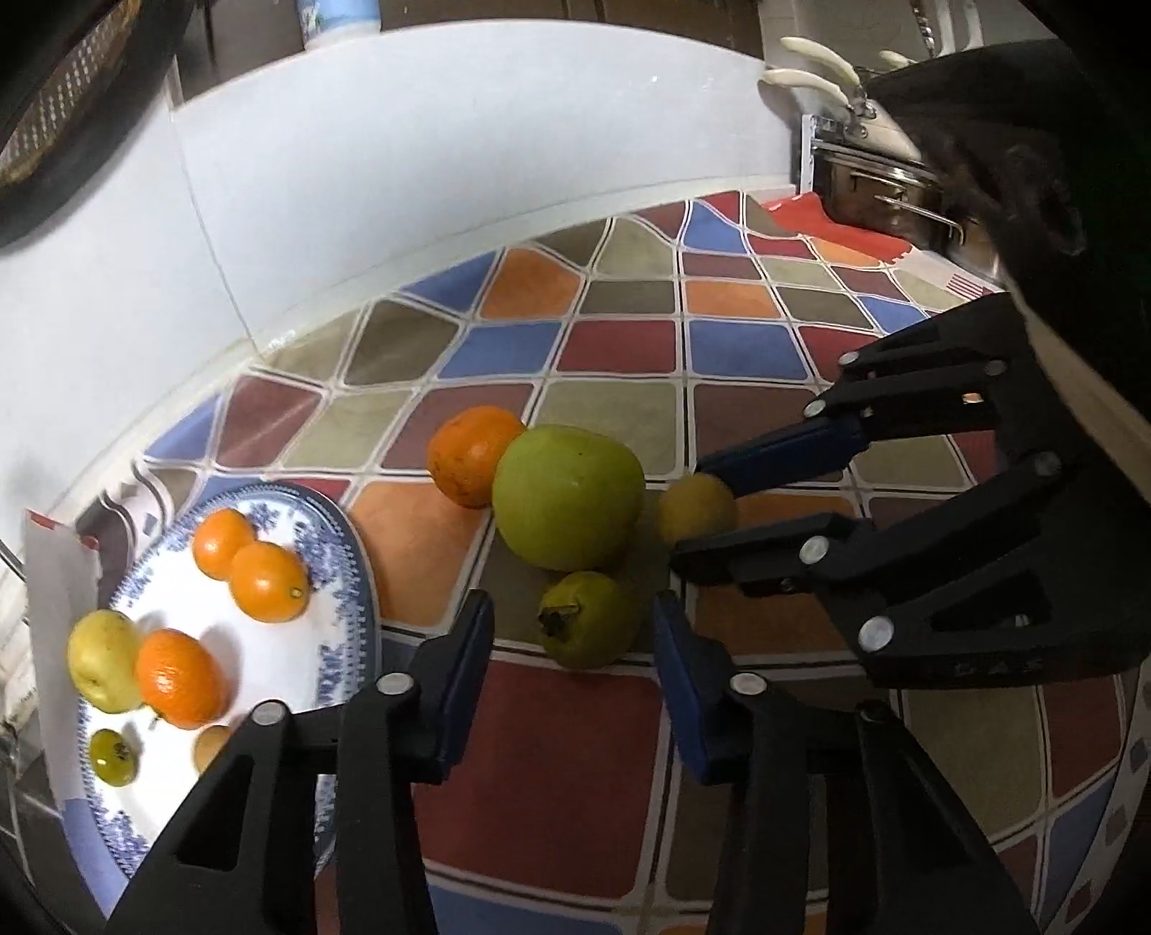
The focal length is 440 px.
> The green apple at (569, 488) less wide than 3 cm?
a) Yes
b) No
b)
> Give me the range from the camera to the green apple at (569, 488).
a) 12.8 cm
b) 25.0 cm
a)
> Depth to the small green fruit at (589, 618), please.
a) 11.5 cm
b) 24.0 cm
a)
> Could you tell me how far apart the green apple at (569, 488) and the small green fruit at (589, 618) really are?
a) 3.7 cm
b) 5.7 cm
a)
